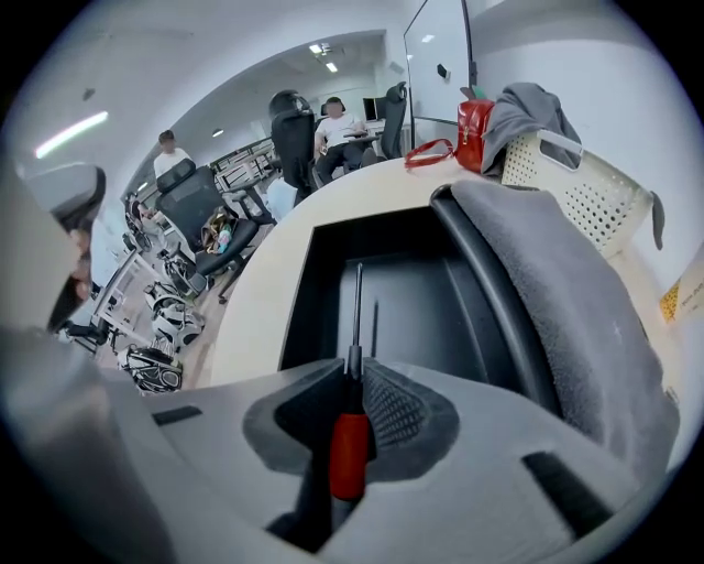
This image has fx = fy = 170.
Give a pixel on the black tray floor, and its distance along the optical axis in centimetres. Answer: column 430, row 304, 14 cm
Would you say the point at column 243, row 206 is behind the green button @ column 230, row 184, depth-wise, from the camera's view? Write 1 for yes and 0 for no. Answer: Not visible
